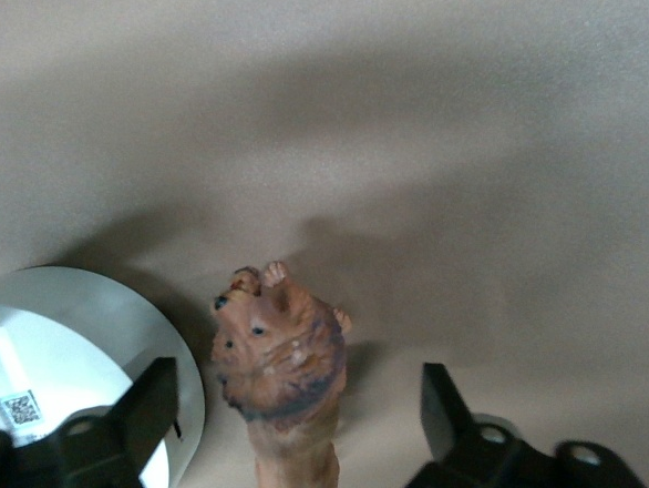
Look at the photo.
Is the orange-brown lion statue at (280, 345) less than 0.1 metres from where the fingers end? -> Yes.
